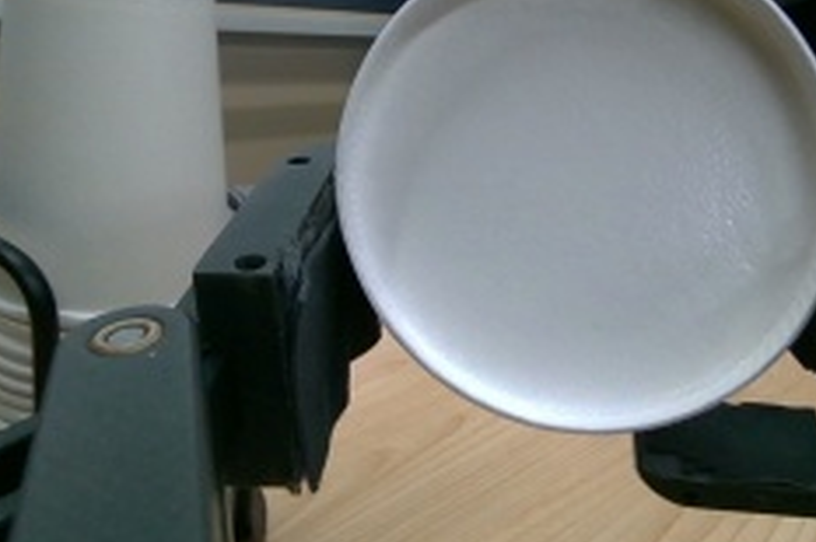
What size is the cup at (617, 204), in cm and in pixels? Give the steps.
True size ≈ 5.7 cm
Edge pixels: (413, 0), (773, 359)
Size in the image = √((773 - 413)² + (359 - 0)²) = 508 px
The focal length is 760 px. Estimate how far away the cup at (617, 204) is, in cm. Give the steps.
Depth = focal length · true size / size in the image = 760 · 5.7 / 508 = 8.5 cm
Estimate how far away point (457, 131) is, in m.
0.090
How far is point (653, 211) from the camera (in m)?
0.088
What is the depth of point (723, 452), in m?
0.151
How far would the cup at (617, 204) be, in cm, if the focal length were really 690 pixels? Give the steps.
Depth = focal length · true size / size in the image = 690 · 5.7 / 508 = 7.7 cm
